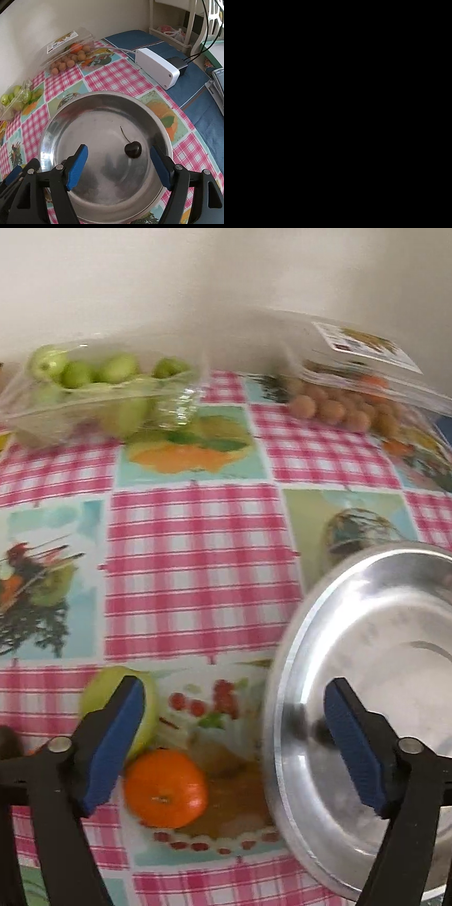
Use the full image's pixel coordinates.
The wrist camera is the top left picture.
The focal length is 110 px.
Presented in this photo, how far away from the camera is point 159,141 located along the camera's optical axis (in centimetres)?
14.5

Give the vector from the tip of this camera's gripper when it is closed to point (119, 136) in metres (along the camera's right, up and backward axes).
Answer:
(0.005, 0.001, -0.057)

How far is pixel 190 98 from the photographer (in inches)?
7.47

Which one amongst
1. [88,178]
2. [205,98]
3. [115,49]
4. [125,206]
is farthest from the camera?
[115,49]

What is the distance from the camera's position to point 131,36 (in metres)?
0.344

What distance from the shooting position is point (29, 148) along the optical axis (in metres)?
0.203

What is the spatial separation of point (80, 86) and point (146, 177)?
240 mm

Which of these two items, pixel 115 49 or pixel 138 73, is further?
pixel 115 49

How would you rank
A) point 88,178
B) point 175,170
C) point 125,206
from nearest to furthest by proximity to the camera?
point 175,170
point 125,206
point 88,178

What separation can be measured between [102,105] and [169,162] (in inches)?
6.13

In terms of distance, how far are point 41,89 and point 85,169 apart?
288 millimetres

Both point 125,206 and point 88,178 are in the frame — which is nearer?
point 125,206

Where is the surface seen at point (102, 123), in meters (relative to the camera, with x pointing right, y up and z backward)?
(-0.018, -0.021, -0.198)

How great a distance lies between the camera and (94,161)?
171mm

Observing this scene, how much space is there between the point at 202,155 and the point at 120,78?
24.3 centimetres

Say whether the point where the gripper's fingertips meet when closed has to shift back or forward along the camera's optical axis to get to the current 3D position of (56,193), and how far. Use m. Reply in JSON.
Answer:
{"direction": "back", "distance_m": 0.084}

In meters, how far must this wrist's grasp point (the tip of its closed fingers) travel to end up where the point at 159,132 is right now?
0.066

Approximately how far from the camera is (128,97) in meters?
0.176

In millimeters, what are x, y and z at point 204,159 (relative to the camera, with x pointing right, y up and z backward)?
(176, -87, -128)

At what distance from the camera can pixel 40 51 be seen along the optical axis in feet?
0.921

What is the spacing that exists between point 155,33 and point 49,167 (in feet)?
1.991

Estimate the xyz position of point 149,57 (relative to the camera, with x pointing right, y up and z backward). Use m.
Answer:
(0.080, 0.120, -0.201)

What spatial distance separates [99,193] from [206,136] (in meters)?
0.236

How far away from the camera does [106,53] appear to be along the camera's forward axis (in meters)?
0.299

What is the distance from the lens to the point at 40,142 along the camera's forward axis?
0.168 meters

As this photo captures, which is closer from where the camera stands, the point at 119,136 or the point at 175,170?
the point at 175,170

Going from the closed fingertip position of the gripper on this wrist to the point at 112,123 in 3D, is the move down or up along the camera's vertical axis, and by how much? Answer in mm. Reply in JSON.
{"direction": "up", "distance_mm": 22}
